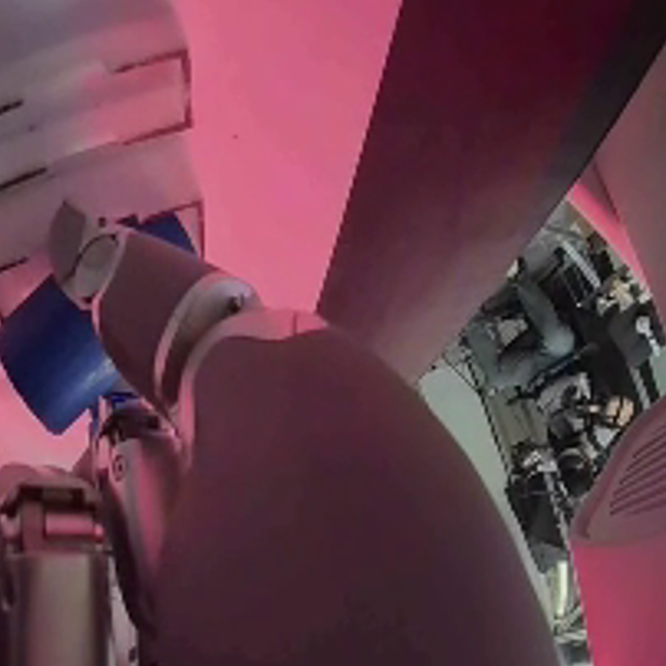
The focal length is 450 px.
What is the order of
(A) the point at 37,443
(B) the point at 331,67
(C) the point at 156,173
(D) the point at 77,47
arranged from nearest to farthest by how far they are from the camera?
(D) the point at 77,47, (C) the point at 156,173, (B) the point at 331,67, (A) the point at 37,443

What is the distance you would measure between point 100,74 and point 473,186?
7.15 inches

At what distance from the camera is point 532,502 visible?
2.574 m

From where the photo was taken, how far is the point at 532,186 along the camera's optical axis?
0.803 feet

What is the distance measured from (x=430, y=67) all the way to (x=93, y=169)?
0.370ft

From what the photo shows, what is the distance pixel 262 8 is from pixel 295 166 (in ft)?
0.176

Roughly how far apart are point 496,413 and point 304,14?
9.523 ft

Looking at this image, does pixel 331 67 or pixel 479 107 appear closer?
pixel 331 67

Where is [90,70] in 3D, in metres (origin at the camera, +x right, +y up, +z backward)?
(-0.049, 0.049, -0.082)

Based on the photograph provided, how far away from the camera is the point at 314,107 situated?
138mm

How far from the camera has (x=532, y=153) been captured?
0.220 meters

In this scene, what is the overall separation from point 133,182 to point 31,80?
34 mm

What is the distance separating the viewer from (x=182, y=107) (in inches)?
3.92

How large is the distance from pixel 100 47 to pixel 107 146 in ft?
0.065

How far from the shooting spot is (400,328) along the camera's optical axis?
1.065ft

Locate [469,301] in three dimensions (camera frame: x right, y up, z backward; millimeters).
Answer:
(105, 21, -342)

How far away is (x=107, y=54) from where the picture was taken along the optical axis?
0.084m

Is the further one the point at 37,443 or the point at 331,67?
the point at 37,443

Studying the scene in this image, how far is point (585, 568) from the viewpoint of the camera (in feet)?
0.713

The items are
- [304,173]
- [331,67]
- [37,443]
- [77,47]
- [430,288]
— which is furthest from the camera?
[430,288]

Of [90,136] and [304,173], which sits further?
[304,173]

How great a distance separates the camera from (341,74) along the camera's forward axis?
0.133m

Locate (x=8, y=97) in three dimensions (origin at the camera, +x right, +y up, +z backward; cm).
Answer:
(-6.8, 4.6, -7.6)
